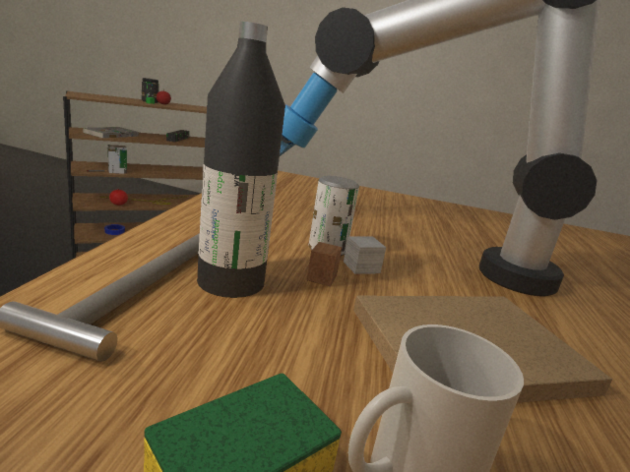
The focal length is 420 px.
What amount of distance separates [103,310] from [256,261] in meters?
0.174

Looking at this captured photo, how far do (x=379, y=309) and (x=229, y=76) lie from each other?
31.1 centimetres

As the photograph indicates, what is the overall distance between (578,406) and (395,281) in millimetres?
277

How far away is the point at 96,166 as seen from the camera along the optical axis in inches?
82.77

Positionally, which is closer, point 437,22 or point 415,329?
point 415,329

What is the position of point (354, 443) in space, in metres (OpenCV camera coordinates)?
(0.024, 0.128, 0.256)

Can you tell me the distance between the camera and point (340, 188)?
0.642m

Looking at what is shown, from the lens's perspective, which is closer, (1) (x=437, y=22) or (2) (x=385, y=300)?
(2) (x=385, y=300)

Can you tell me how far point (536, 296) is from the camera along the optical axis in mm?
660

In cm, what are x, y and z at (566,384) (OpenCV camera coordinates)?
(25.1, 14.9, 41.8)

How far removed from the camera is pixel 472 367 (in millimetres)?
312

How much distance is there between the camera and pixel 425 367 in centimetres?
32.4

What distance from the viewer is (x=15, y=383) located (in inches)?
13.38

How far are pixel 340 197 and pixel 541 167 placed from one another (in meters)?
0.297

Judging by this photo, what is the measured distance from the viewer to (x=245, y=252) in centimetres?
50.0

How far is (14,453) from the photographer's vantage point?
0.926ft

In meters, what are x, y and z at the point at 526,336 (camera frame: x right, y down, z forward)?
(0.247, 0.118, 0.489)

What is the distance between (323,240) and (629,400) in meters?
0.428

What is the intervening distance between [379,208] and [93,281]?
2.209ft

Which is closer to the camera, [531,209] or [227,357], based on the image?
[227,357]

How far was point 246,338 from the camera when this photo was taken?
1.452 feet

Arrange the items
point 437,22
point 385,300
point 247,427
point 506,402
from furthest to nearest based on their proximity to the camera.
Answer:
point 437,22 > point 385,300 > point 247,427 > point 506,402

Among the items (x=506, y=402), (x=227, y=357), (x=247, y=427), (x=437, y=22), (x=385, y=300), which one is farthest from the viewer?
(x=437, y=22)
